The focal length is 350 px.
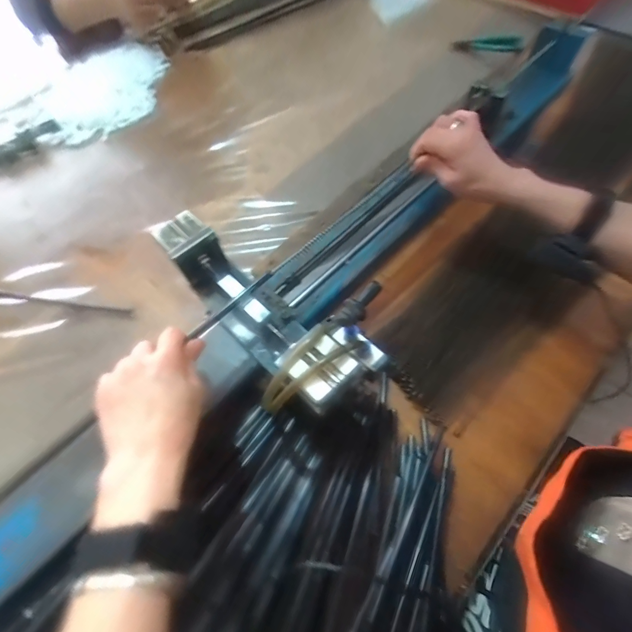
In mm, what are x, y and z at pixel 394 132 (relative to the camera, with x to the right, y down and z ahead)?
(266, -619, 1164)

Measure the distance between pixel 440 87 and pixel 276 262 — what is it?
2.368ft

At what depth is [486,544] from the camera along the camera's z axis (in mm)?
362

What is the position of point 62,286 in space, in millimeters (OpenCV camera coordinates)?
(-400, -47, 546)

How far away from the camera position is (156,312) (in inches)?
20.78

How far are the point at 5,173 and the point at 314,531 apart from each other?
85.9cm

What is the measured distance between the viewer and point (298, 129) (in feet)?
2.204

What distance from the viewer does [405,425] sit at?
0.423 m

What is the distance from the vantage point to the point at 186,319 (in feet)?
1.777

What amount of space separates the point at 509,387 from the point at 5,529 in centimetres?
55.7

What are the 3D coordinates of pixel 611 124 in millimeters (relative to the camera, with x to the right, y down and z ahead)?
(527, -341, 617)

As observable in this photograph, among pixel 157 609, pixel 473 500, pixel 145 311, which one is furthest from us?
pixel 145 311

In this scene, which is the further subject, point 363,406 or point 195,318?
point 195,318

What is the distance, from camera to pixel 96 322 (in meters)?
0.517

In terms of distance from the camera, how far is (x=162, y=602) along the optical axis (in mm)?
201

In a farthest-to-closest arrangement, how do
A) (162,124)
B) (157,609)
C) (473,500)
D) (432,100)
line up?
(432,100) → (162,124) → (473,500) → (157,609)

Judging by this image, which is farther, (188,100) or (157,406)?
(188,100)

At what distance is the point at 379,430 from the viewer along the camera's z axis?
0.417 metres

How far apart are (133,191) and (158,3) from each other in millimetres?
490

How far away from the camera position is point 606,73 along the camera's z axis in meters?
0.515

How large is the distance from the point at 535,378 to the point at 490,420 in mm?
83

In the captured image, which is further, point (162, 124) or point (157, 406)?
point (162, 124)

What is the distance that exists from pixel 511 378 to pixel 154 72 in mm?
935
